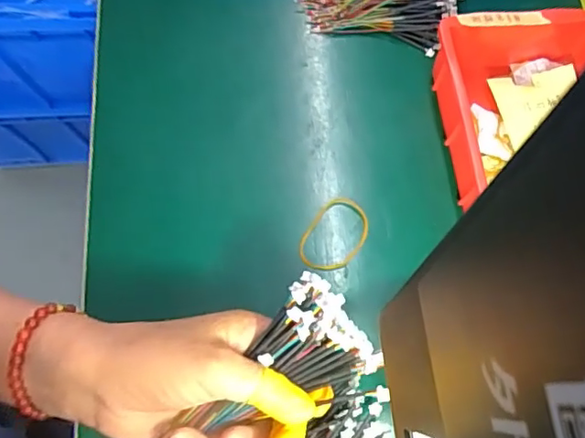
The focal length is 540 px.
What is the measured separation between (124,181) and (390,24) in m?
0.23

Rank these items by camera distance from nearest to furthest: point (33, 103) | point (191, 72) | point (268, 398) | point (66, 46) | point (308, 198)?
point (268, 398), point (308, 198), point (191, 72), point (66, 46), point (33, 103)

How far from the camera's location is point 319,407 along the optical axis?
0.30m

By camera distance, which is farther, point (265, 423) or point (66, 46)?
point (66, 46)

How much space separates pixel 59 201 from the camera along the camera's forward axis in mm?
1189

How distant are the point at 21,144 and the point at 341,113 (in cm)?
91.4

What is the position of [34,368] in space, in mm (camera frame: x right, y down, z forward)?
(-120, 71, 306)

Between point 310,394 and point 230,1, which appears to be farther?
point 230,1

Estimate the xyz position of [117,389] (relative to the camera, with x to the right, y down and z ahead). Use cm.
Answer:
(-7.7, 7.9, 28.3)

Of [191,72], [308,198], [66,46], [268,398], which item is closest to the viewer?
[268,398]

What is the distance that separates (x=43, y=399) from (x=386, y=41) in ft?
1.08

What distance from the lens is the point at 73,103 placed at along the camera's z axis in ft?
3.20

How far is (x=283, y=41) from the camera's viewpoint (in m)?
0.44

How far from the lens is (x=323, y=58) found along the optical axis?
1.404 feet

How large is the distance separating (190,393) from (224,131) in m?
0.20

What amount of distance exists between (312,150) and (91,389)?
0.664 ft

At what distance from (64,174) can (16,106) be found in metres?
0.24

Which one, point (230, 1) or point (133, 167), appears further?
point (230, 1)

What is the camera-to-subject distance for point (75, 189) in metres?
1.19

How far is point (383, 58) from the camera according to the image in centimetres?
42.5

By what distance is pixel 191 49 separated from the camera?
1.438ft

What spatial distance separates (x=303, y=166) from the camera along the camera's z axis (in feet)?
1.31

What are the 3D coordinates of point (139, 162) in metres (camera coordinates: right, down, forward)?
(-0.098, -0.040, 0.398)
